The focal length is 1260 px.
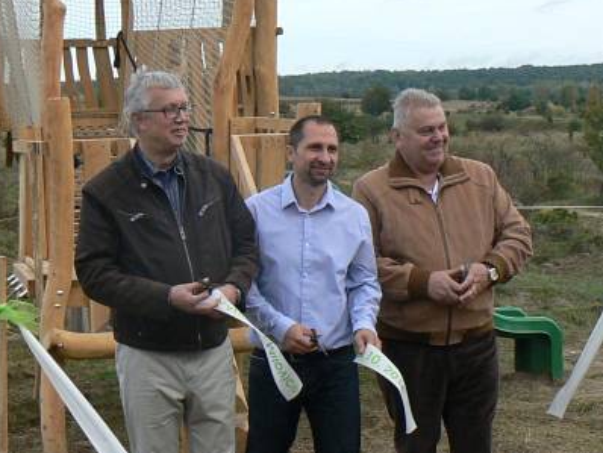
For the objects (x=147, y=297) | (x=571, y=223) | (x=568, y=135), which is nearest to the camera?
(x=147, y=297)

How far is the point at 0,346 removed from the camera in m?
4.16

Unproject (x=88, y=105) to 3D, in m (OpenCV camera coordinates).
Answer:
(-1.69, -0.97, 9.92)

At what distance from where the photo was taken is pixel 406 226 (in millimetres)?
4899

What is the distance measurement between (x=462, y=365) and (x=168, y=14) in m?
4.34

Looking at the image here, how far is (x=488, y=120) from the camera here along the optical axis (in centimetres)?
4682

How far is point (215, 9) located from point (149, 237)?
145 inches

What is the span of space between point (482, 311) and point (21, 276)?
3.85m

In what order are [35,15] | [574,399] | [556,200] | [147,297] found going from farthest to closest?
[556,200]
[574,399]
[35,15]
[147,297]

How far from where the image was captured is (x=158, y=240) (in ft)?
14.6

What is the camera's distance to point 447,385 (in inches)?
198

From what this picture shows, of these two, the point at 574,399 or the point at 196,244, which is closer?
the point at 196,244

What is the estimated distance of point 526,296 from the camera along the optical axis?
42.7ft

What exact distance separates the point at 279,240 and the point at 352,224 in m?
0.28

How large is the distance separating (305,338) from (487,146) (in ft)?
100

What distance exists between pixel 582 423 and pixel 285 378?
4157 mm

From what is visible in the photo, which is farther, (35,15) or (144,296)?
(35,15)

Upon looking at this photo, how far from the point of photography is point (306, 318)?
4.64m

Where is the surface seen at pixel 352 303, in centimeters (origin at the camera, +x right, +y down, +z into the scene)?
(19, 29, 471)

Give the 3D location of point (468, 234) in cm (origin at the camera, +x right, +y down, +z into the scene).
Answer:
(64, 3, 491)

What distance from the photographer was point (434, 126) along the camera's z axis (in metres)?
4.79

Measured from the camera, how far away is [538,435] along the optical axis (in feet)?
25.8

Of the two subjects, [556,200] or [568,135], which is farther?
[568,135]
